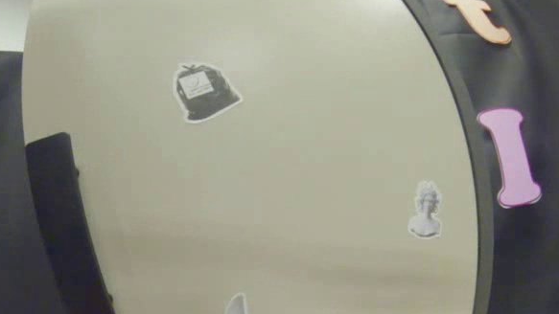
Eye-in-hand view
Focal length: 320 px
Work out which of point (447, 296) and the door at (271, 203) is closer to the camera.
The door at (271, 203), by the look of it.

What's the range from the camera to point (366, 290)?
Roughly 21.8 cm from the viewpoint.

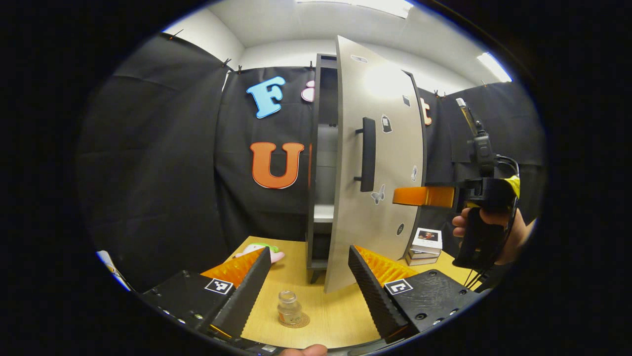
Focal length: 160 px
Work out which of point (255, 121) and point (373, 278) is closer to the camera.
Point (373, 278), by the look of it.

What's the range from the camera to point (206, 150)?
Roughly 74.4 cm from the viewpoint.

